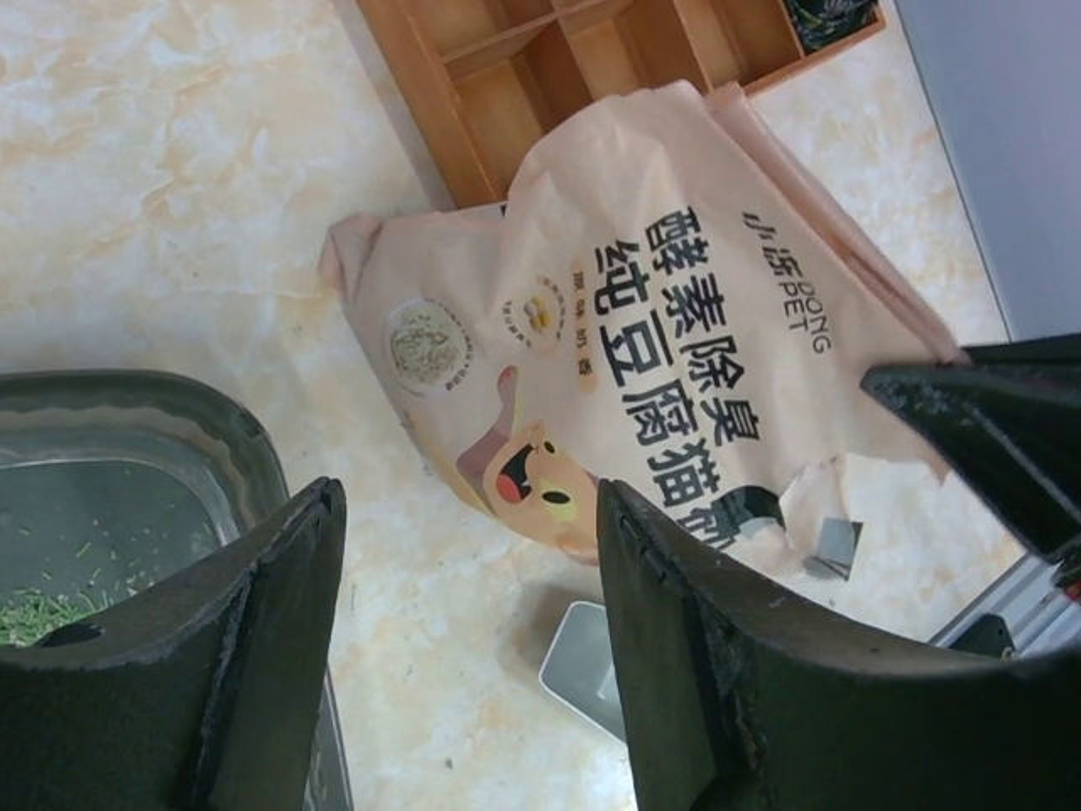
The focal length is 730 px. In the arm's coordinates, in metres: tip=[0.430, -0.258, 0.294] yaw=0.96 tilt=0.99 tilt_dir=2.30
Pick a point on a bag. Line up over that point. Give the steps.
Bag: pixel (624, 328)
Spot straight below the gripper: (306, 475)
Error right in the picture ≈ 0.105 m
Error up in the picture ≈ 0.061 m
Picture right, in the arm's axes = (cos(yaw), sin(yaw)) = (cos(0.96), sin(0.96)) = (0.574, 0.819)
Picture up, in the arm's axes = (-sin(yaw), cos(yaw)) = (-0.819, 0.574)
Move = error right * picture right + error up * picture up = 0.105 * (0.574, 0.819) + 0.061 * (-0.819, 0.574) = (0.010, 0.121) m
Target = tip + move = (0.430, -0.258) + (0.010, 0.121) = (0.440, -0.137) m
Length of the move = sqrt(0.010^2 + 0.121^2) = 0.121 m
Already lined up (within 0.02 m)? 0.121 >= 0.02, so no
